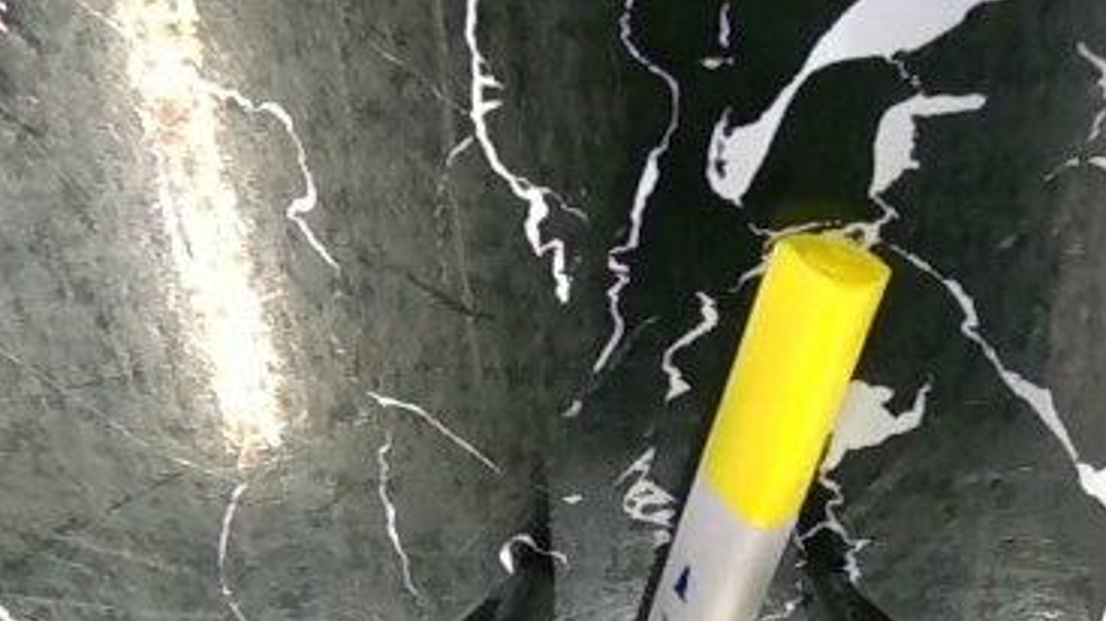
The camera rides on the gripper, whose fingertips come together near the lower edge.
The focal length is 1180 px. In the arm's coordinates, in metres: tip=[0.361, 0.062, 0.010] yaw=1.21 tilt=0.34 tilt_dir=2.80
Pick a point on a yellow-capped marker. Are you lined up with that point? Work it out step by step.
Yellow-capped marker: pixel (818, 296)
Where the gripper would land: (672, 600)
Error right in the image ≈ 0.015 m
Error up in the image ≈ 0.045 m
Image right, in the arm's axes = (cos(yaw), sin(yaw)) = (cos(1.21), sin(1.21)) = (0.353, 0.936)
Image up, in the arm's axes = (-sin(yaw), cos(yaw)) = (-0.936, 0.353)
Move = error right × image right + error up × image up = 0.015 × (0.353, 0.936) + 0.045 × (-0.936, 0.353) = (-0.037, 0.030) m
Goal = tip + move = (0.361, 0.062) + (-0.037, 0.030) = (0.324, 0.092) m
Distance to move = √((-0.037)² + 0.030²) = 0.048 m
Lined up (within 0.02 m)? 0.048 ≥ 0.02, so no
